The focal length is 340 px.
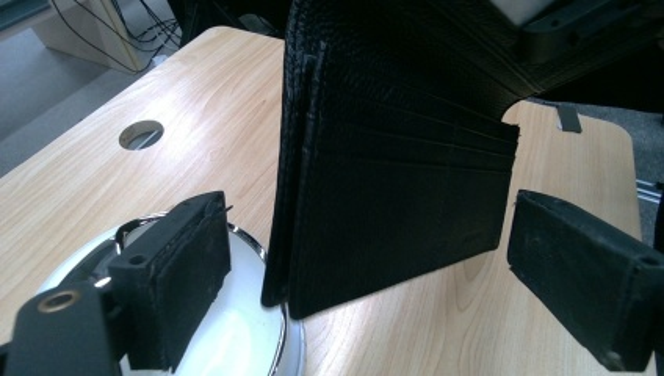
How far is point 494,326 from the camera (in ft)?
0.848

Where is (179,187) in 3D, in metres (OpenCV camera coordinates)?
(-0.155, -0.001, 0.343)

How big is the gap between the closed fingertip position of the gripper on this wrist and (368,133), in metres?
0.029

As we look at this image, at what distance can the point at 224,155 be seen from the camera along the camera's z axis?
1.212 ft

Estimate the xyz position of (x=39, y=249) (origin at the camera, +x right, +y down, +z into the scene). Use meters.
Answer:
(-0.261, 0.055, 0.301)

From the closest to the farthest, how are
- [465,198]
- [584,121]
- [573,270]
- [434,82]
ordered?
[573,270]
[434,82]
[465,198]
[584,121]

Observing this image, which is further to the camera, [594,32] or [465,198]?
[465,198]

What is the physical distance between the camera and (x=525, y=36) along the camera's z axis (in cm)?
14.7

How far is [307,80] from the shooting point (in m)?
0.103

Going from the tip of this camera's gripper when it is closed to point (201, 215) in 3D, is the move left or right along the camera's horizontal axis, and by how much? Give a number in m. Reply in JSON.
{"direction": "left", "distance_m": 0.042}

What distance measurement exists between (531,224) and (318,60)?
7.5 cm

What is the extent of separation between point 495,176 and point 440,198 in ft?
0.220

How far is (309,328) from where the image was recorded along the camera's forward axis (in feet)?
0.851

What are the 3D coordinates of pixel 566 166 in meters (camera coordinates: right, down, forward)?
(0.249, -0.023, 0.359)

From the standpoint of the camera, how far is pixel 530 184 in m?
0.345

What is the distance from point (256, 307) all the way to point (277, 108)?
25.5 cm

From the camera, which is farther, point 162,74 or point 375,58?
point 162,74

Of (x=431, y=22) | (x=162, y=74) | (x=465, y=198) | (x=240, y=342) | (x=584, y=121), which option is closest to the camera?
(x=431, y=22)

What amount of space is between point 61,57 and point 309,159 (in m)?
1.911

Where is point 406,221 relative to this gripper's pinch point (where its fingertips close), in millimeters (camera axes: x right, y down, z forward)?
(24, 8, 40)

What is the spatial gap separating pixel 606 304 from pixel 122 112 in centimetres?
48.2

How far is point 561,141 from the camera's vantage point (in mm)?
383

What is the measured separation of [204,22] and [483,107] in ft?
4.002

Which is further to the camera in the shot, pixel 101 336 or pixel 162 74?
pixel 162 74

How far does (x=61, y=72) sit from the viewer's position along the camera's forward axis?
4.661ft

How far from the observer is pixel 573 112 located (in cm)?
41.4

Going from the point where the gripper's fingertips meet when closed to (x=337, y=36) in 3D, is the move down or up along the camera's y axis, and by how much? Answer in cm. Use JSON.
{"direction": "up", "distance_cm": 5.5}
